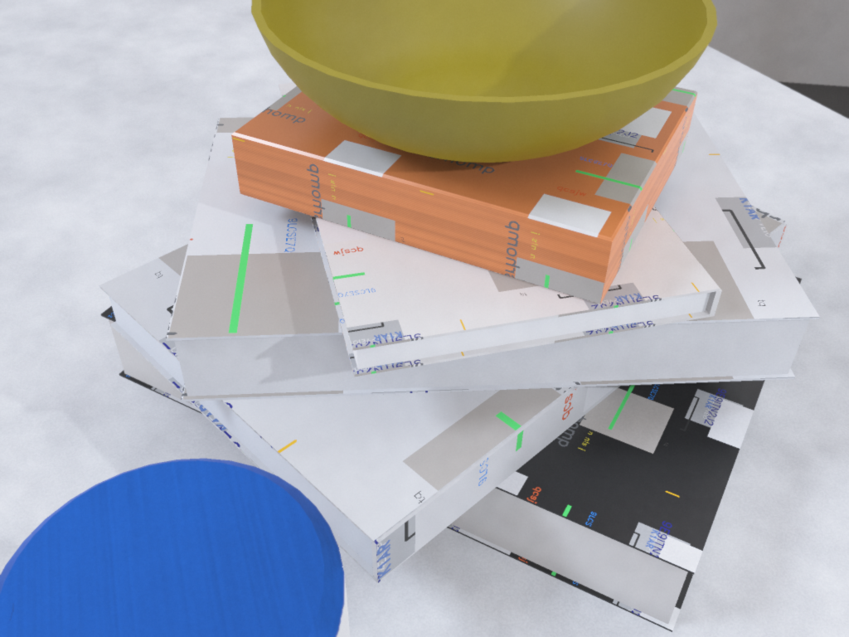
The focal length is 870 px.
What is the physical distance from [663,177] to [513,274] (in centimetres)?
7.5

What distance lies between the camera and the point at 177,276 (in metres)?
0.344

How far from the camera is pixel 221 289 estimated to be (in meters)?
0.293

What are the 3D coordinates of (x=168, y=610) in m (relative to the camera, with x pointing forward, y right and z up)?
(0.176, -0.051, -0.059)

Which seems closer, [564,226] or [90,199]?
[564,226]

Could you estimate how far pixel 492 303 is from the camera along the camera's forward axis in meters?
0.270

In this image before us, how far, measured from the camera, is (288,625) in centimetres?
17.4

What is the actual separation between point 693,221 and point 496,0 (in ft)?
0.379

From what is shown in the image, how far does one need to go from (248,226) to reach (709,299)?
164 mm

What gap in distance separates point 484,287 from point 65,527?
0.141 meters

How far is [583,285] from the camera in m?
0.268

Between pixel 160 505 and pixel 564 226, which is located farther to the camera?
pixel 564 226

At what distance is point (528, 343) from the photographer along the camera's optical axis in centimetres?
27.2

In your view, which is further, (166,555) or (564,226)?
(564,226)

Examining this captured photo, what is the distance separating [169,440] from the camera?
0.353 m

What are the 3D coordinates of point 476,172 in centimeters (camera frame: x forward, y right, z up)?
(28.0, 1.7, 4.7)

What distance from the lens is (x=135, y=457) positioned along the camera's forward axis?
347mm
